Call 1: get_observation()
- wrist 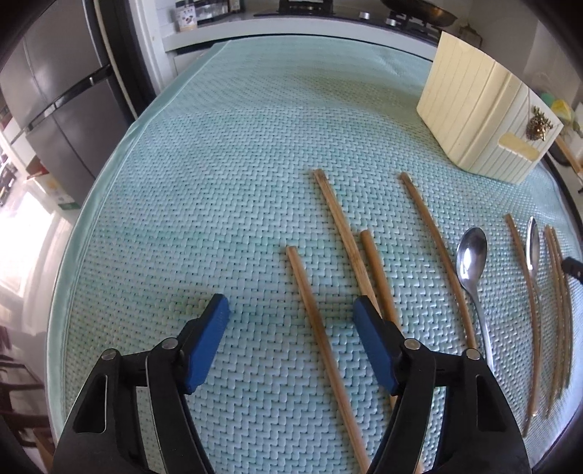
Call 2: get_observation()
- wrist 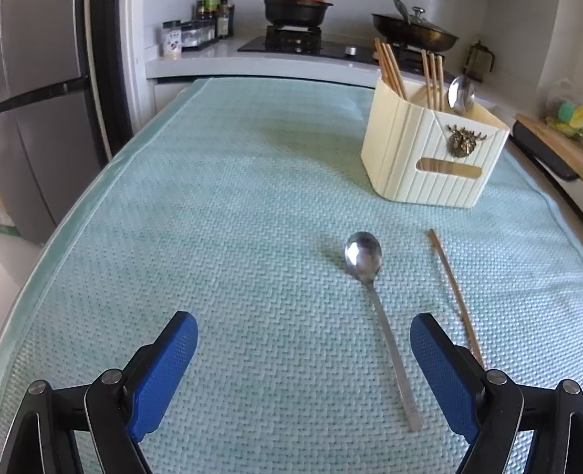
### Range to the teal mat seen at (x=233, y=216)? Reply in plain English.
Approximately 12 inches.

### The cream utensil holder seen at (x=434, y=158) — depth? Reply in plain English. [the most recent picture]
That's 12 inches.

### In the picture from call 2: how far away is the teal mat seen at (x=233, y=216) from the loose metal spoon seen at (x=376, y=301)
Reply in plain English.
They're about 7 inches apart.

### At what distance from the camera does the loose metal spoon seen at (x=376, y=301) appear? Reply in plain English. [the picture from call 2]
The loose metal spoon seen at (x=376, y=301) sits about 9 inches away.

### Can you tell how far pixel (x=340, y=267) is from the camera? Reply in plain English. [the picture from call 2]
About 10 inches from the camera.

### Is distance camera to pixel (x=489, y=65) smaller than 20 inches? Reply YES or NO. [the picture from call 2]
NO

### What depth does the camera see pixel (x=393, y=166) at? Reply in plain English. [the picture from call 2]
I'd say 12 inches.

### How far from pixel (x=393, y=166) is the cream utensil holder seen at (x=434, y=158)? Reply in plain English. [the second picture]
Around 2 inches.

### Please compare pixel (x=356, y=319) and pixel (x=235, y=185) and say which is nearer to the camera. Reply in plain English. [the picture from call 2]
Pixel (x=356, y=319) sits closer.

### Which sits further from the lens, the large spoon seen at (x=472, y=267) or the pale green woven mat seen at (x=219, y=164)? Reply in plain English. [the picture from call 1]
My answer is the pale green woven mat.

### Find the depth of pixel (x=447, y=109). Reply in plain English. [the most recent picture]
I'd estimate 14 inches.

